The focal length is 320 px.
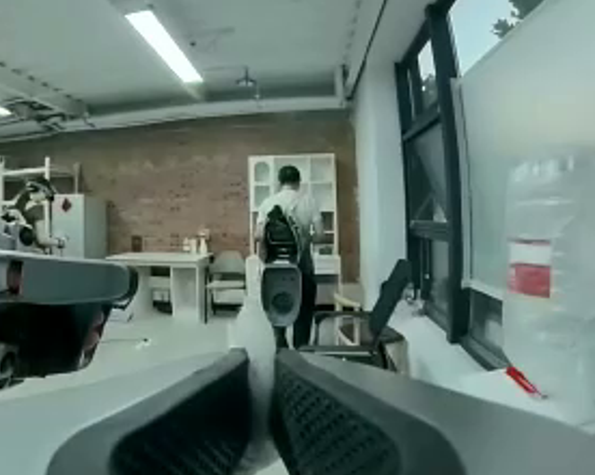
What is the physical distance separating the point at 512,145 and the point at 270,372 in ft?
5.607

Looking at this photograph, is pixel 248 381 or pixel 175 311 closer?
pixel 248 381

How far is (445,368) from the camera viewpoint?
5.683 ft

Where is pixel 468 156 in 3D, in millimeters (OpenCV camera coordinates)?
(1048, -466, 1835)

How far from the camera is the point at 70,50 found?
2367 mm

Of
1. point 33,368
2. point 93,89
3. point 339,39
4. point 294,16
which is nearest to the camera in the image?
point 33,368

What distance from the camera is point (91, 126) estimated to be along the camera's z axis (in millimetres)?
3793

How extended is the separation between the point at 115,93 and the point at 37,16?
1765mm

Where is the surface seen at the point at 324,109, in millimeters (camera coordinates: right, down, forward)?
(359, -1596, 3864)

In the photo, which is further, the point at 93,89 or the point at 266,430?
the point at 93,89

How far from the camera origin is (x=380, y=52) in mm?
2617

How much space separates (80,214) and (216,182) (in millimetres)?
1779

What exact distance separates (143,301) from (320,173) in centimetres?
264.4

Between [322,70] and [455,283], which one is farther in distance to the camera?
[322,70]

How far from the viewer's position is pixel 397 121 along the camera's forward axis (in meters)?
2.869

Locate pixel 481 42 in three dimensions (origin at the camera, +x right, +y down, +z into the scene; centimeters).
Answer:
(105.6, -104.6, 150.5)

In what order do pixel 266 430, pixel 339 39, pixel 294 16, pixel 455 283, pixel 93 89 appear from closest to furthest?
pixel 266 430 → pixel 455 283 → pixel 294 16 → pixel 339 39 → pixel 93 89

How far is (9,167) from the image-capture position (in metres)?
3.876

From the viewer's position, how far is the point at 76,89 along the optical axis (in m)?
3.221

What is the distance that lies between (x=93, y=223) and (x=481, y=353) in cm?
423.1

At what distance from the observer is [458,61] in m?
1.818

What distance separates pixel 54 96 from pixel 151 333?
319.2cm

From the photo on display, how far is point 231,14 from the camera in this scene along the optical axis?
2.253m
